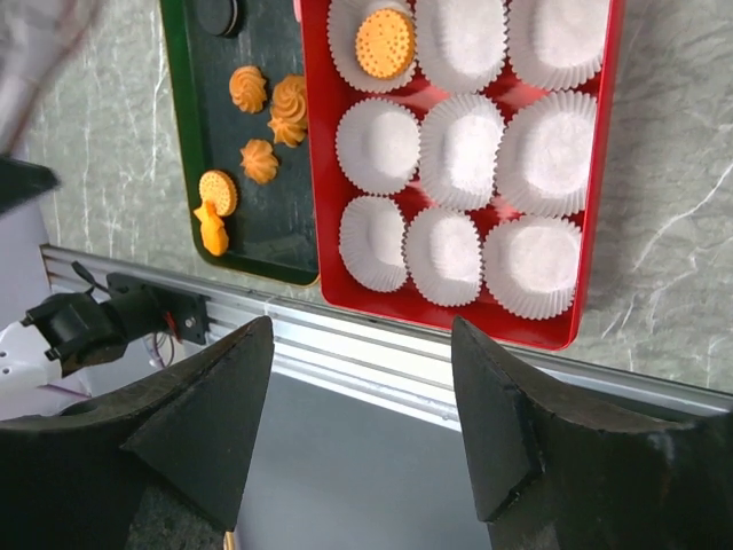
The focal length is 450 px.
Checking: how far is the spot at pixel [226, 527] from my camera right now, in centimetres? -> approx. 10.6 centimetres
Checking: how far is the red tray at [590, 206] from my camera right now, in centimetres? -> approx. 25.8 centimetres
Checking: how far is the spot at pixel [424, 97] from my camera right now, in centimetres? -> approx. 34.2 centimetres
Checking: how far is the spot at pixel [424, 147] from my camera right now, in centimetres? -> approx. 32.9 centimetres
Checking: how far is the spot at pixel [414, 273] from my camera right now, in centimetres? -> approx. 36.5 centimetres
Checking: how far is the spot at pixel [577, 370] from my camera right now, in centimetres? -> approx. 35.3 centimetres
